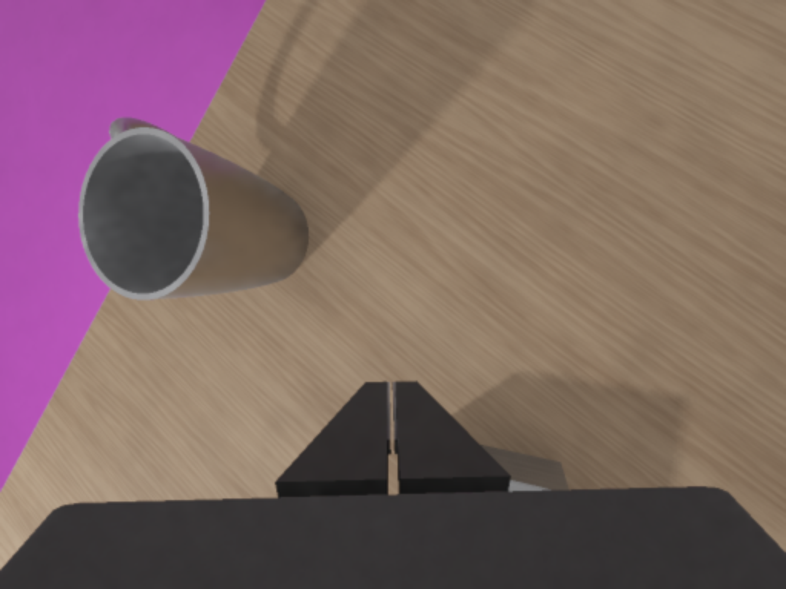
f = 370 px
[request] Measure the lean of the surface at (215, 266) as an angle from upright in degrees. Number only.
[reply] 1
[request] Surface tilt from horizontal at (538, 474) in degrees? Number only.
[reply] 90
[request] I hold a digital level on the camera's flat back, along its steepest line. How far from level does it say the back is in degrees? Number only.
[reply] 17
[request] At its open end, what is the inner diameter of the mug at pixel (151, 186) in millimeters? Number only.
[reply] 81
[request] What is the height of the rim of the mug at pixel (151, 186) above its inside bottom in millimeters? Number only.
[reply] 103
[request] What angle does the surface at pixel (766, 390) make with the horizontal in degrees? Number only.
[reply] 0
